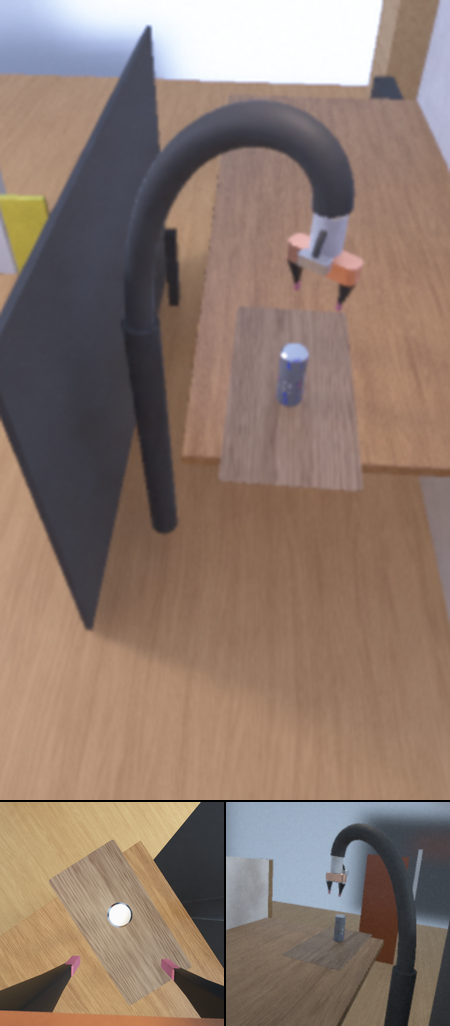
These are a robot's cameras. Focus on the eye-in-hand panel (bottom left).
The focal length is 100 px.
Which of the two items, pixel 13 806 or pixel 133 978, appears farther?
pixel 13 806

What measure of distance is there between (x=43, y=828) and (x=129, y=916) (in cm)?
164.7

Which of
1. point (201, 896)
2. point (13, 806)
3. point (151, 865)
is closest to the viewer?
point (151, 865)

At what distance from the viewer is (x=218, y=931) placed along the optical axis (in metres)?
0.644

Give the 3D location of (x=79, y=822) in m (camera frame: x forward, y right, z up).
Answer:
(1.151, -0.392, 1.098)

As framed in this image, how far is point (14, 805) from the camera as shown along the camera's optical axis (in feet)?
3.733

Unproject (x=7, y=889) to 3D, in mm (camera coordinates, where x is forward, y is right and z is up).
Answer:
(1163, -1265, 299)

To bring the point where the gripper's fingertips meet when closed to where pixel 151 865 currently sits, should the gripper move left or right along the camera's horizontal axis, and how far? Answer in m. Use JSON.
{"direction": "right", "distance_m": 0.128}

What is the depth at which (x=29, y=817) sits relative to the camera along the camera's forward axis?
114.3cm

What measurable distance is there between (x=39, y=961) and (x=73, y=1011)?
21.5 cm

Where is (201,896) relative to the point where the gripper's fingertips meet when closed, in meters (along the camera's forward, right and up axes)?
(0.505, 0.551, 0.158)

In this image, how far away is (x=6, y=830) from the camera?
114.5cm

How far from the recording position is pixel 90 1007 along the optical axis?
0.340 metres

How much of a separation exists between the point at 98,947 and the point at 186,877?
690mm

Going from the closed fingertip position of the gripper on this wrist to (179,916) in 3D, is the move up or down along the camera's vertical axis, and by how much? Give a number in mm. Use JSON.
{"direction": "up", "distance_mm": 38}

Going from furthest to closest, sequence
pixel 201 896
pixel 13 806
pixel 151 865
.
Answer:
pixel 13 806 > pixel 201 896 > pixel 151 865

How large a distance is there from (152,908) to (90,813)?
1495 millimetres

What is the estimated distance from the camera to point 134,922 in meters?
0.332

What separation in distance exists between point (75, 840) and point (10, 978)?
1.386 m

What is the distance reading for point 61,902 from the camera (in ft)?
1.078

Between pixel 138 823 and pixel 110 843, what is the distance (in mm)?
1244

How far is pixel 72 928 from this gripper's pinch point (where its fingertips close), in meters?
0.276

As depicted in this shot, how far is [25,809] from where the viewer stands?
1140mm

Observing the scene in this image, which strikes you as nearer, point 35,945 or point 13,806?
point 35,945

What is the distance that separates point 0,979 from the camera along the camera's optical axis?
0.333 m

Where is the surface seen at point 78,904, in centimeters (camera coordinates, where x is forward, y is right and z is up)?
(32.9, -11.5, 3.1)
